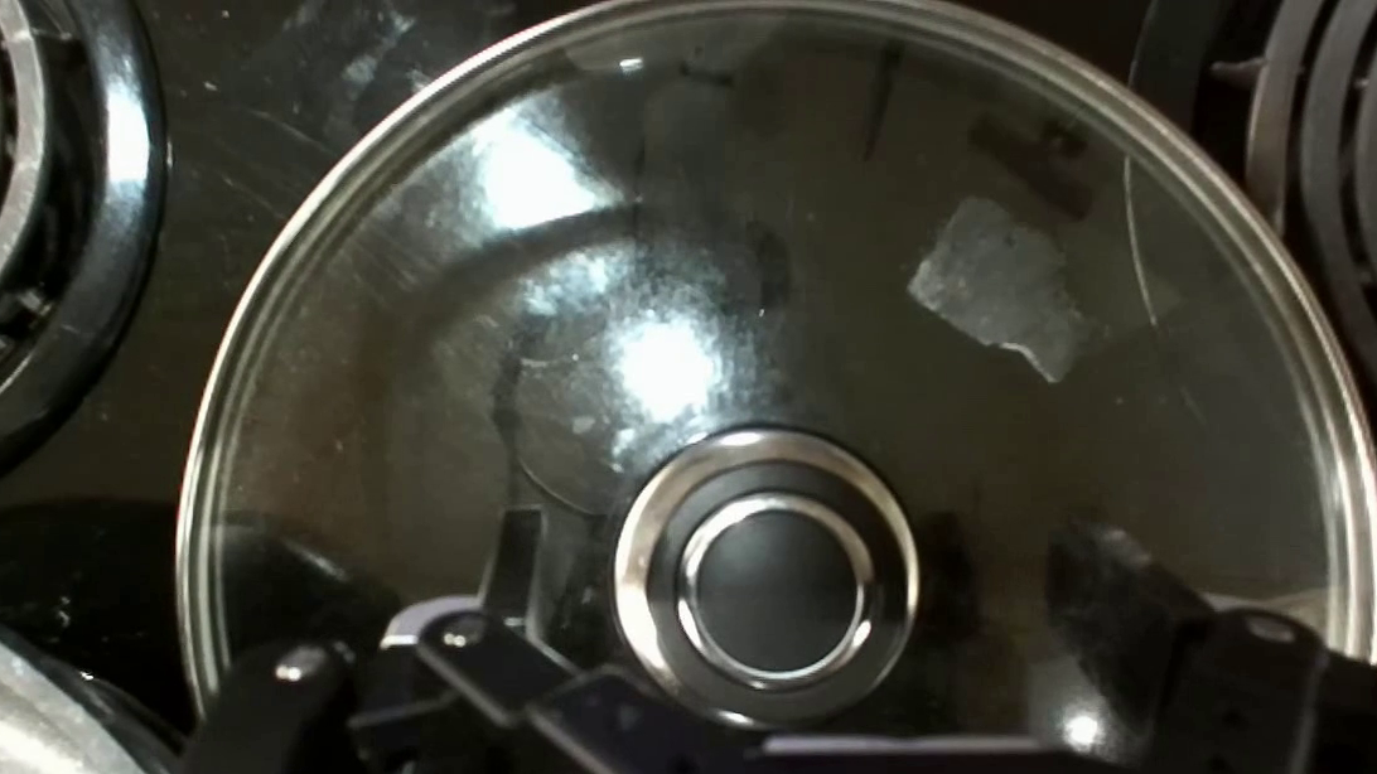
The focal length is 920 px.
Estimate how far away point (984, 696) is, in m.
0.210
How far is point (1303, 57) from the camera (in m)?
0.210
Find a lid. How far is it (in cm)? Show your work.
Location: (772, 285)
Edges: (233, 325), (1355, 399)
Apparent size = sqrt((1355 - 233)**2 + (399 - 325)**2) = 1124 px
Actual size ~ 24.5 cm
Depth = focal length * actual size / apparent size = 920 * 24.5 / 1124 = 20.1 cm
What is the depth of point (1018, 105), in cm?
21.2
